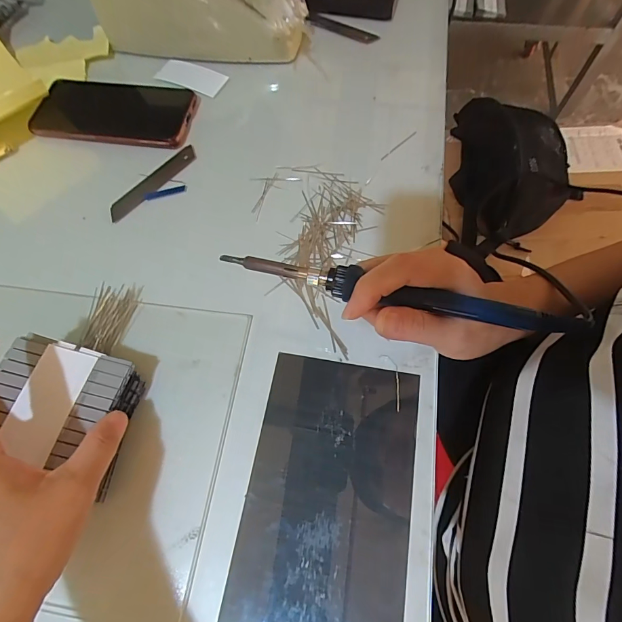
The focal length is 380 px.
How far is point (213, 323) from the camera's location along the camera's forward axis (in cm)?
29.9

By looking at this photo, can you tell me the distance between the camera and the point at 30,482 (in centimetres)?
19.0

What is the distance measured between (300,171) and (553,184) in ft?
1.385

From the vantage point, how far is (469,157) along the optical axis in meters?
0.690

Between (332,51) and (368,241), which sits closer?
(368,241)

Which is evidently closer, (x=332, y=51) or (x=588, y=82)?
(x=332, y=51)

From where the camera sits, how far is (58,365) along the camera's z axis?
0.254 m

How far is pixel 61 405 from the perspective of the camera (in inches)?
9.66

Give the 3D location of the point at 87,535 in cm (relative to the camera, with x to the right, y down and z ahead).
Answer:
(-13.8, 13.9, 23.7)

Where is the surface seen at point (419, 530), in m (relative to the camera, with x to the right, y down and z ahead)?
(0.069, 0.139, 0.240)

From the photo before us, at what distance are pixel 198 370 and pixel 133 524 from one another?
105mm

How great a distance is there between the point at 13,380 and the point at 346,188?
29.2 cm

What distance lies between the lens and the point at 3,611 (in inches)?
6.23

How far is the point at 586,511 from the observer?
0.198 meters

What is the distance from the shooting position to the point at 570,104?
1151 millimetres

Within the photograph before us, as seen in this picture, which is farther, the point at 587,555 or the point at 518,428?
the point at 518,428

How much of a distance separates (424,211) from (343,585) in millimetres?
284

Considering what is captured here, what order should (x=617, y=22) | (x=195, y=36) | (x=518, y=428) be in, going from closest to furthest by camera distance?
(x=518, y=428) → (x=195, y=36) → (x=617, y=22)

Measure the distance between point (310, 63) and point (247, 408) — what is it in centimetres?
37.4

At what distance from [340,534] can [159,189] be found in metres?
0.322

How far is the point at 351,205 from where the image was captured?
33.6 centimetres

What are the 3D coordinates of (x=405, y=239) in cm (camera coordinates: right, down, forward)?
(8.1, -6.1, 32.2)

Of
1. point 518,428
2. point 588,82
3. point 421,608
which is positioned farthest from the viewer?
point 588,82
